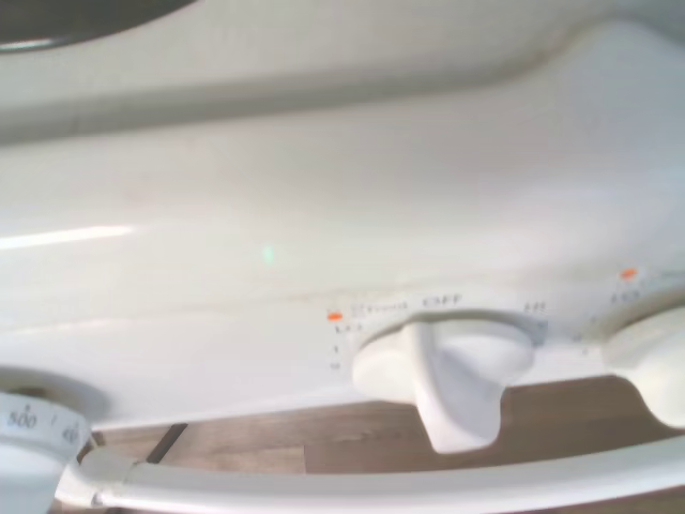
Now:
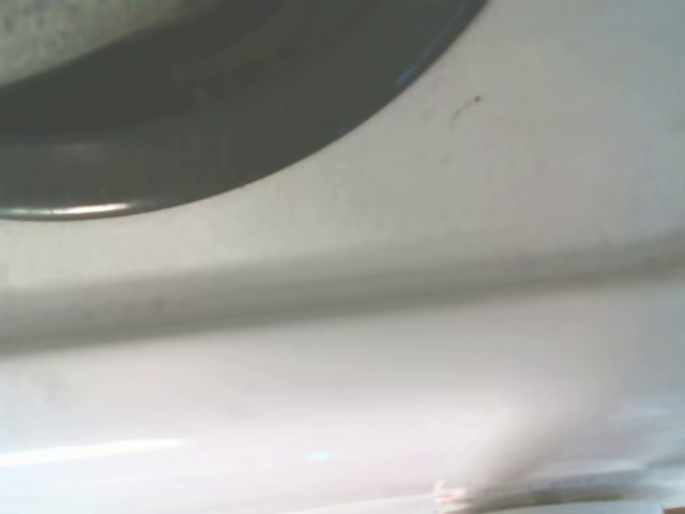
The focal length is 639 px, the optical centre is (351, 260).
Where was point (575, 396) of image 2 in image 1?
[415, 183]
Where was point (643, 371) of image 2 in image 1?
[469, 160]
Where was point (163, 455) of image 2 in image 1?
[76, 237]
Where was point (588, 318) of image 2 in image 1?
[425, 118]
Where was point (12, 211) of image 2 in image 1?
out of view
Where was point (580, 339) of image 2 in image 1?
[419, 135]
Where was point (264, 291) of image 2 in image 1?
[166, 112]
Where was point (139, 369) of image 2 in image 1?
[55, 163]
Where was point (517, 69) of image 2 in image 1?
out of view
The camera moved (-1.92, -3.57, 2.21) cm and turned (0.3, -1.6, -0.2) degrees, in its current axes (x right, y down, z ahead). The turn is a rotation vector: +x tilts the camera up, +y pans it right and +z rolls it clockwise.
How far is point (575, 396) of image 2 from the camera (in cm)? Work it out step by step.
In image 1: (415, 183)
Lens distortion: small
Corrected for the turn = (415, 183) rotated by (-0.3, 1.6, 0.2) degrees = (433, 186)
Disparity in y = 186 − 396 = -210 px
Pixels from centre = 186 − 260 = -74 px
Depth = (focal length × move down − pixels from centre × move ahead) ÷ disparity = (639 × (-3.57) − (-74) × 2.21) ÷ (-210) = (-2281.23 − (-163.54)) ÷ (-210) = -2117.69 ÷ (-210) = 10.1 cm
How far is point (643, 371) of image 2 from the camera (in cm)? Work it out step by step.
In image 1: (469, 160)
Lens distortion: small
Corrected for the turn = (469, 160) rotated by (-0.3, 1.6, 0.2) degrees = (488, 163)
Disparity in y = 163 − 371 = -208 px
Pixels from centre = 163 − 260 = -97 px
Depth = (focal length × move down − pixels from centre × move ahead) ÷ disparity = (639 × (-3.57) − (-97) × 2.21) ÷ (-208) = (-2281.23 − (-214.37)) ÷ (-208) = -2066.86 ÷ (-208) = 9.9 cm
